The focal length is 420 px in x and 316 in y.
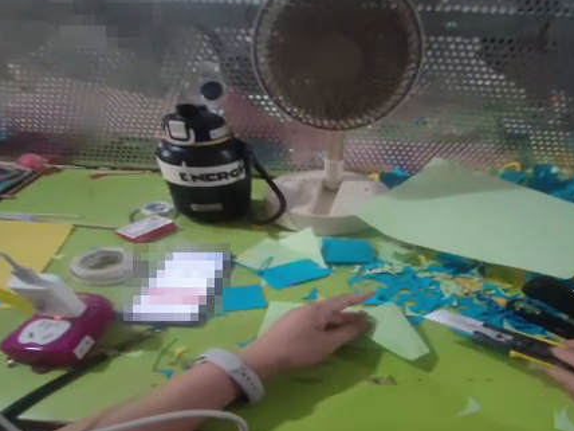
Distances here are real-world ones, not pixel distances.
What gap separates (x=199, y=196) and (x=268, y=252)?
14.5 cm

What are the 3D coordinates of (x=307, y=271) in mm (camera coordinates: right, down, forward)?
(24, 87, 510)

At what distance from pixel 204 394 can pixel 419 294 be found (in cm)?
28.4

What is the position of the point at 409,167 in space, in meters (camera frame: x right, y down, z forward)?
(0.205, -0.102, 0.753)

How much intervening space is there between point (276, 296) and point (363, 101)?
0.337 metres

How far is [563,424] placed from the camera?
0.266 metres

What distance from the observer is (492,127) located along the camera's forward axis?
1.030 meters

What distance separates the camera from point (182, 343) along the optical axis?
0.395 meters

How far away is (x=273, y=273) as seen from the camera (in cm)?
51.3

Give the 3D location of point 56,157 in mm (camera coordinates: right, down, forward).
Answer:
(-405, -119, 878)

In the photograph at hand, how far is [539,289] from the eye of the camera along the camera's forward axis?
38.8cm

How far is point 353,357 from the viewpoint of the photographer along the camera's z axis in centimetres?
35.8

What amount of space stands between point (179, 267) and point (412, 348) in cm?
31.5

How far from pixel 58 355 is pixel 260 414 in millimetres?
198

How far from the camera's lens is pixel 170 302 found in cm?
46.8

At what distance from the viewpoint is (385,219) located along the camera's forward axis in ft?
1.937

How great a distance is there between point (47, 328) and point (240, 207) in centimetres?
32.6

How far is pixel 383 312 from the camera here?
39.2 centimetres
